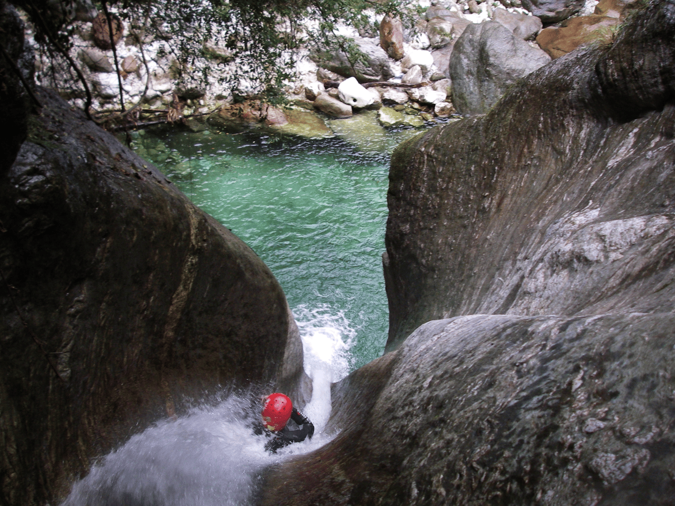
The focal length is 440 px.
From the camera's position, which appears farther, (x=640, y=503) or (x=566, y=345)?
(x=566, y=345)

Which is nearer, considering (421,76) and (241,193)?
(241,193)

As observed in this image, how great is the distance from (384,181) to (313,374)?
7004 mm

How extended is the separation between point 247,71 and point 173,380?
5.15 metres

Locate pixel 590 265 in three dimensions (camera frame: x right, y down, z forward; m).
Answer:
(1.82, 0.09, 3.12)

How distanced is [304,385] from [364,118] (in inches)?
478

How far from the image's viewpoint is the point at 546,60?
1412 centimetres

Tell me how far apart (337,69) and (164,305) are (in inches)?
628

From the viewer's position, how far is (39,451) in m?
2.60

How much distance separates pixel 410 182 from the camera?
585cm

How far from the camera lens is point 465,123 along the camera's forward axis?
5.56 metres

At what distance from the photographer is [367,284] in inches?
358

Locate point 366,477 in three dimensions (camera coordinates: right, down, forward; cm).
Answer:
(18, 137, 264)

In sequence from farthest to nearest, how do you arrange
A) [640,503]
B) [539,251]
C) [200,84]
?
[200,84]
[539,251]
[640,503]

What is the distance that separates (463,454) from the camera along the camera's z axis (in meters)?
2.15

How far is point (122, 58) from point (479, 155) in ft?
48.4

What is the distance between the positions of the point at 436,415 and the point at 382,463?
0.47 metres

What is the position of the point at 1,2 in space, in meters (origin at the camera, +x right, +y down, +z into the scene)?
(-1.63, -1.22, 2.12)

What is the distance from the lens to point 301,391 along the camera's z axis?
6.21 meters

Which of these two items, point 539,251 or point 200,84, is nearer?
point 539,251

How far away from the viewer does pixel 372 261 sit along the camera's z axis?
31.9 ft

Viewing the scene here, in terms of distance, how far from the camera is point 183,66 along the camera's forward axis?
6534mm

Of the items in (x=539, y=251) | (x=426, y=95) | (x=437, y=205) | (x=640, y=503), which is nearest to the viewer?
(x=640, y=503)
